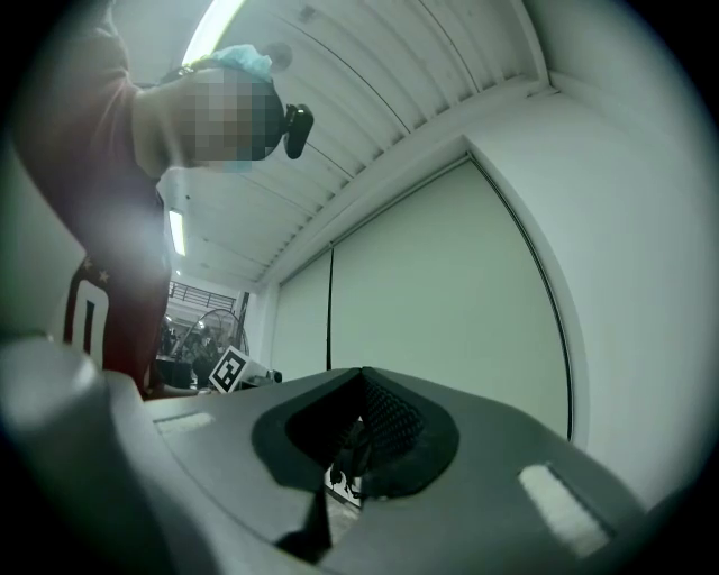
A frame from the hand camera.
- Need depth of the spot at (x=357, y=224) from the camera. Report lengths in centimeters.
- 186.0 cm.
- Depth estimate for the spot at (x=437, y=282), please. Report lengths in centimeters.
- Roughly 104.1 cm.
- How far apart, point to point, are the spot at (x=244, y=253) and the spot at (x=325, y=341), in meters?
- About 2.438 m, straight-line.
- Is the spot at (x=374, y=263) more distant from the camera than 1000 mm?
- Yep.
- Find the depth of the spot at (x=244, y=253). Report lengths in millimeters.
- Roughly 2805 mm.
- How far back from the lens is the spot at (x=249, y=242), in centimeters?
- Its depth is about 253.1 cm.
